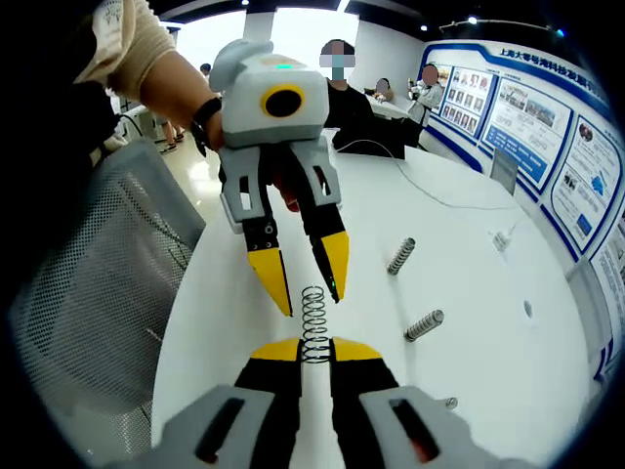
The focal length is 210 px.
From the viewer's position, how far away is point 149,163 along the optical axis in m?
0.178

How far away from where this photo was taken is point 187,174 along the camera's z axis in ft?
5.443

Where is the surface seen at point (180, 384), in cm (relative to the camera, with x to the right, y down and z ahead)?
(-12.9, 13.5, 12.6)

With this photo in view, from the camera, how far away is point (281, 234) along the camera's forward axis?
27.8cm

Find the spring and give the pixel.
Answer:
(312, 327)

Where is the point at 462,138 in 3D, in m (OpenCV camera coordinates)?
(2.114, -1.502, 2.149)

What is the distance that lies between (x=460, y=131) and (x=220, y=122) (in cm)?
335.9

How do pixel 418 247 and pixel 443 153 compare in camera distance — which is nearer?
pixel 418 247

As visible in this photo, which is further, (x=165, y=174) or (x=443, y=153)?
(x=443, y=153)

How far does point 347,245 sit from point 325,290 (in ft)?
0.324

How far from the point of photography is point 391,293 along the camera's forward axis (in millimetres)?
235

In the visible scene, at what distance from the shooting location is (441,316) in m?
0.155

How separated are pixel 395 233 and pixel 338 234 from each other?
0.664ft

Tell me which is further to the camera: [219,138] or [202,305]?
[202,305]

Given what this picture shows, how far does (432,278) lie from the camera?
258 mm

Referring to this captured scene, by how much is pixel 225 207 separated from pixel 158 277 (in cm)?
21.1

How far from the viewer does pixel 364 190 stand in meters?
0.392

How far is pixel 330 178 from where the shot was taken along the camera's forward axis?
152 millimetres
